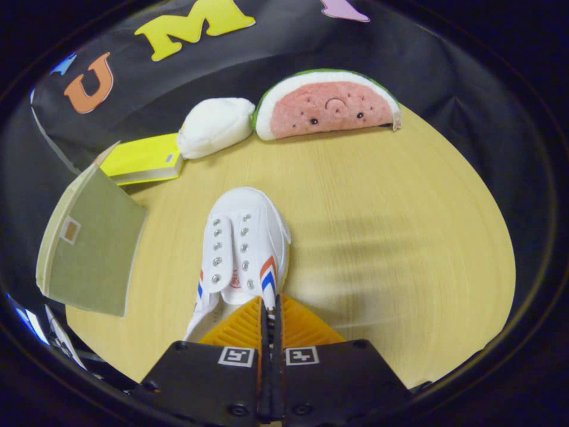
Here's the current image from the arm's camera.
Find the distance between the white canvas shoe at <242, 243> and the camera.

Roughly 16.3 cm

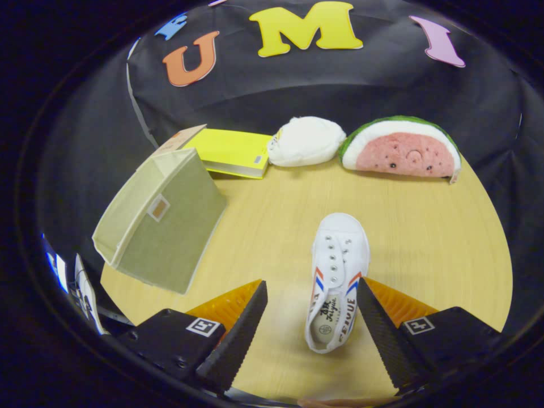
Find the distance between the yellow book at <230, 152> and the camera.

Roughly 47.8 cm

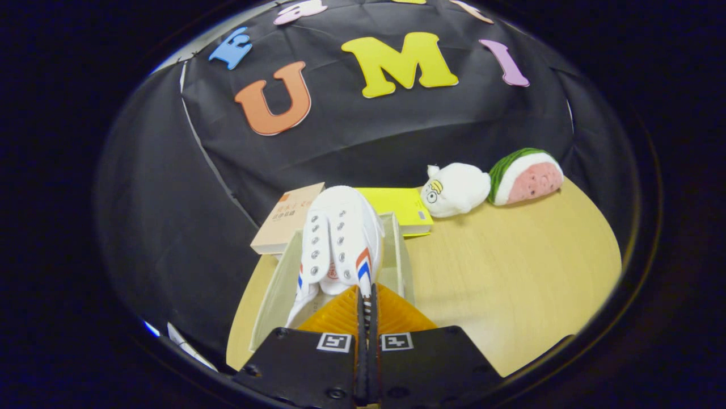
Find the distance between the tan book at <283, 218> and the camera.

Roughly 44.8 cm

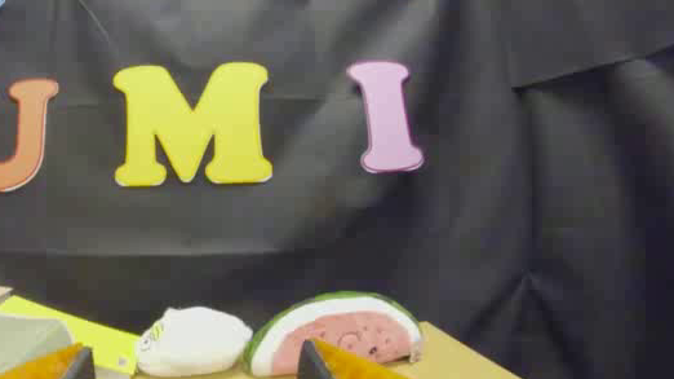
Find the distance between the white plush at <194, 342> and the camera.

Roughly 57.8 cm

